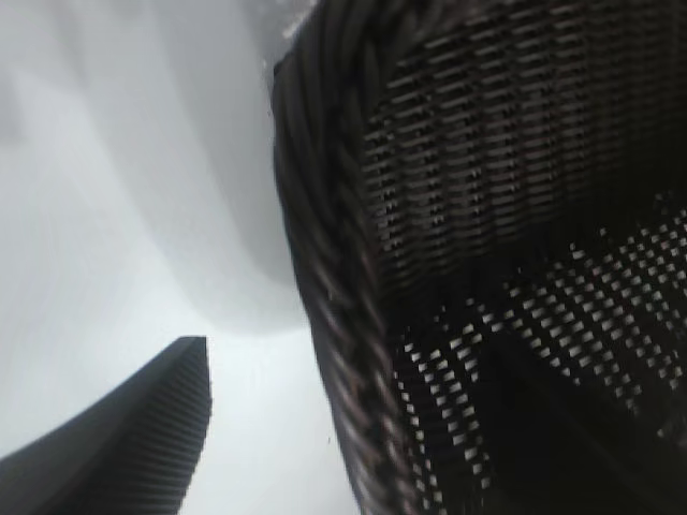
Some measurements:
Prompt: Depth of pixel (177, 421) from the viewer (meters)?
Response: 0.099 m

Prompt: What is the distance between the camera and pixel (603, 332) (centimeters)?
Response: 25.2 cm

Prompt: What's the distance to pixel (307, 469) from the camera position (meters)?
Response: 0.284 m

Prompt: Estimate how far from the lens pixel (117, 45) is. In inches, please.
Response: 7.1 in

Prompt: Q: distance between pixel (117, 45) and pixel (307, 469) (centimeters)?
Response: 21.4 cm

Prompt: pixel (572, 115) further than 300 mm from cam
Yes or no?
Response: No

